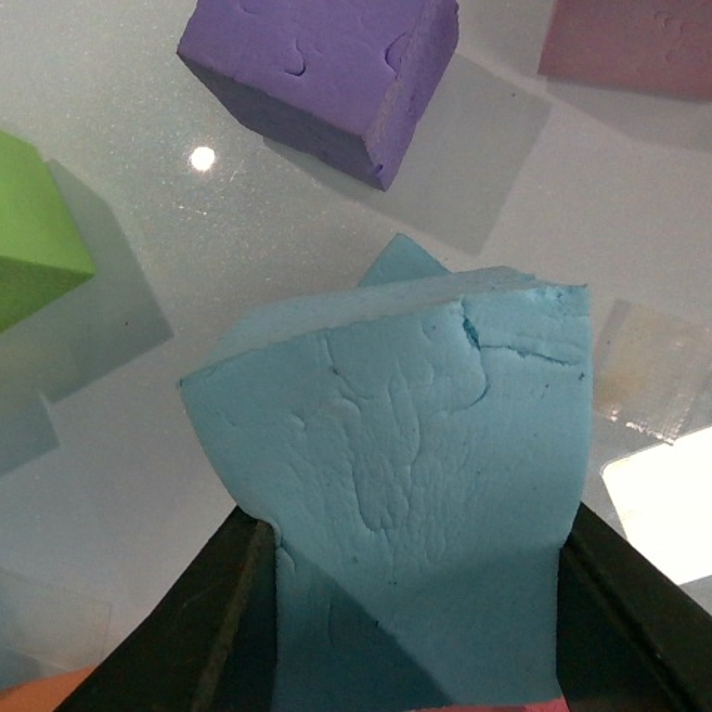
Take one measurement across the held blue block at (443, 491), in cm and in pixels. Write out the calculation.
Real span ≈ 4.9 cm
Edge pixels: (231, 495), (582, 489)
Apparent span = √((582 - 231)² + (495 - 489)²) = 351 px
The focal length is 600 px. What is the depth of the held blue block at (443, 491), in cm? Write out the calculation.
Depth = focal length · real span / apparent span = 600 · 4.9 / 351 = 8.4 cm
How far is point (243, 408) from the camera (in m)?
0.081
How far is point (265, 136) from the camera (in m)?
0.221
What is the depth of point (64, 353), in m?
0.244
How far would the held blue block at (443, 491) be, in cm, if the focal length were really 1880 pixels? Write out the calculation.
Depth = focal length · real span / apparent span = 1880 · 4.9 / 351 = 26.2 cm
